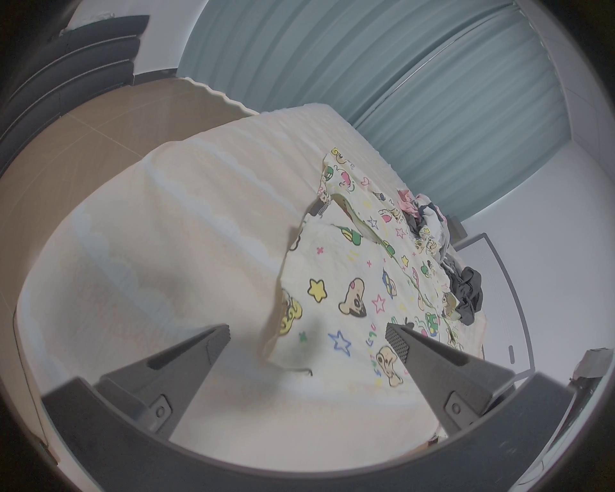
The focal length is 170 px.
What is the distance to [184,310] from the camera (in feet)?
0.268

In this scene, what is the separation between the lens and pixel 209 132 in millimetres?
176

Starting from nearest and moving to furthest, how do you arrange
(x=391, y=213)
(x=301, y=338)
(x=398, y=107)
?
(x=301, y=338) → (x=391, y=213) → (x=398, y=107)

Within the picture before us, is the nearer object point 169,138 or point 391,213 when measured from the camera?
point 391,213

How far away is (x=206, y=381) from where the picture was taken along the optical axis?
0.068m

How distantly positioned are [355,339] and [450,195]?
1.993 metres

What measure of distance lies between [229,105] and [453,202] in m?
2.394

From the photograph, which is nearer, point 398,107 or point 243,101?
point 398,107

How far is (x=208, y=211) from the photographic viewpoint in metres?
0.123

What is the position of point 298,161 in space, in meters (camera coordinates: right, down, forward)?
(-0.015, -0.139, 0.255)

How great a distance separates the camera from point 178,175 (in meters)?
0.120

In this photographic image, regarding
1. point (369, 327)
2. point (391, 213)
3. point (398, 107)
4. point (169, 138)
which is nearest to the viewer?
point (369, 327)

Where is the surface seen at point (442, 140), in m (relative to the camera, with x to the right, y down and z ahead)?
(1.139, -0.889, 1.002)

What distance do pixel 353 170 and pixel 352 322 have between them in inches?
13.01

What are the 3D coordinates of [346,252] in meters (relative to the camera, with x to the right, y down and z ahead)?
(0.044, 0.008, 0.184)

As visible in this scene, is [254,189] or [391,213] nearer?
[254,189]

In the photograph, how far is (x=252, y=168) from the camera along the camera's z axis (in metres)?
0.182

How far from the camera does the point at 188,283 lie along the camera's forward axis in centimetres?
9.0

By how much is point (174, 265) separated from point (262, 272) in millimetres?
64

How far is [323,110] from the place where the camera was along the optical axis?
71.9 cm

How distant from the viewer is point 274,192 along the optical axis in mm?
184

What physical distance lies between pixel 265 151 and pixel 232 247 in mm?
167

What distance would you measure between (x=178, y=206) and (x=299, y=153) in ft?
0.760
